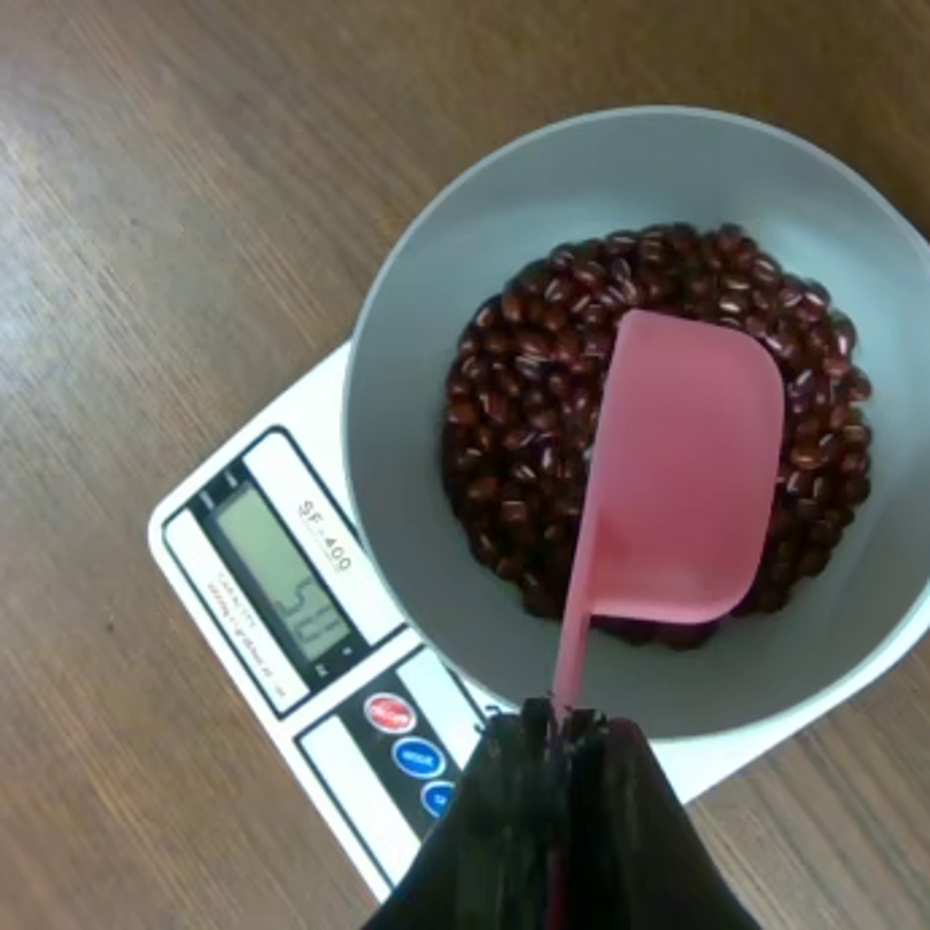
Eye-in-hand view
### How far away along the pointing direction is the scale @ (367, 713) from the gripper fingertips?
11.9 cm forward.

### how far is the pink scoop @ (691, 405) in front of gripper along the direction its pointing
Around 3.4 cm forward.

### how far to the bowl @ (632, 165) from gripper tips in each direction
It's 1.0 cm to the right, 4.8 cm up and 11.5 cm forward.

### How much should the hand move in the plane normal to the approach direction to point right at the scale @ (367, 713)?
Aligning the claw with the scale @ (367, 713) in gripper coordinates takes 6.0 cm to the left and 9.9 cm down.

